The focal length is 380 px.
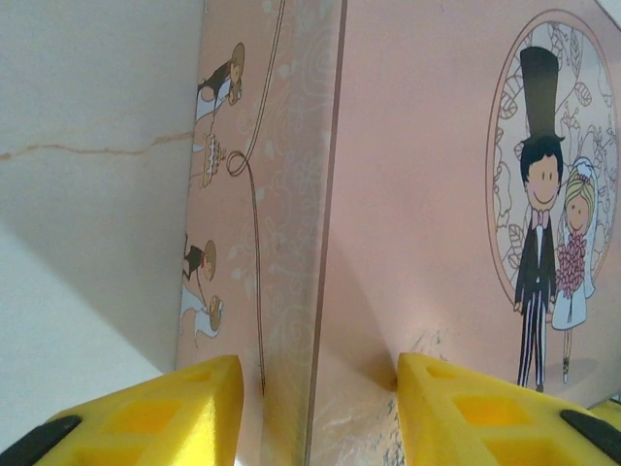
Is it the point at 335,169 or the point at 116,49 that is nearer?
the point at 335,169

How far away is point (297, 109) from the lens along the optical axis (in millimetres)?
84

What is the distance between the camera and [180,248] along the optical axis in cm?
14.4

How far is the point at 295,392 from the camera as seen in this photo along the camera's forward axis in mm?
79

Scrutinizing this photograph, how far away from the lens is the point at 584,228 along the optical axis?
0.160 meters

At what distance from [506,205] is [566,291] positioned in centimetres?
6.1

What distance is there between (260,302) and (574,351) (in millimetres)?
146

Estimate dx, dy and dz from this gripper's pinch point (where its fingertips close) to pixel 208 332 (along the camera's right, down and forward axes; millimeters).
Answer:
(-34, -4, 25)

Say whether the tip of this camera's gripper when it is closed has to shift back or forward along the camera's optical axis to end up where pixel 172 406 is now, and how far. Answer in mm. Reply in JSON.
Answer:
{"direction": "back", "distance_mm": 24}

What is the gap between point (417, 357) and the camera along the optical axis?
8.5cm

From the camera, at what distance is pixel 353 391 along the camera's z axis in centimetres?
8.3

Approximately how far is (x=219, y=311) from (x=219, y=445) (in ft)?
0.145

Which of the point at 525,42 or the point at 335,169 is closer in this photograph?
the point at 335,169

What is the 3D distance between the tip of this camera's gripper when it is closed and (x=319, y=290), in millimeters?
29

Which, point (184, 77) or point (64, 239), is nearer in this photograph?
point (64, 239)

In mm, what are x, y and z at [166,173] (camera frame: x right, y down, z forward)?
(-53, -22, 140)

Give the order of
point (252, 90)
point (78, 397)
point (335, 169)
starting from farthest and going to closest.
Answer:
point (78, 397) > point (252, 90) > point (335, 169)

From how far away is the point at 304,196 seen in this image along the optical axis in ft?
0.261

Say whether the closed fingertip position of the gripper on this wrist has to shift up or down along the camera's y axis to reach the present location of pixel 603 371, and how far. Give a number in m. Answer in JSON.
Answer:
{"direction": "down", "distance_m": 0.033}

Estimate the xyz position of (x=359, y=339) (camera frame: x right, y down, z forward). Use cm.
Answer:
(1.1, 2.3, 8.3)

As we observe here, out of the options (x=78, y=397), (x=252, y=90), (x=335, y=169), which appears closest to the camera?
(x=335, y=169)

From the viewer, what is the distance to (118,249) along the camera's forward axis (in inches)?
5.17

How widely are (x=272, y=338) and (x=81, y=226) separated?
0.081 m

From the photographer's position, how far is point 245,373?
0.315ft

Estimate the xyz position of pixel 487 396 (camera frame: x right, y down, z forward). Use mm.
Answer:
(32, 30, 69)

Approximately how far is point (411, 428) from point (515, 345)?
0.228ft
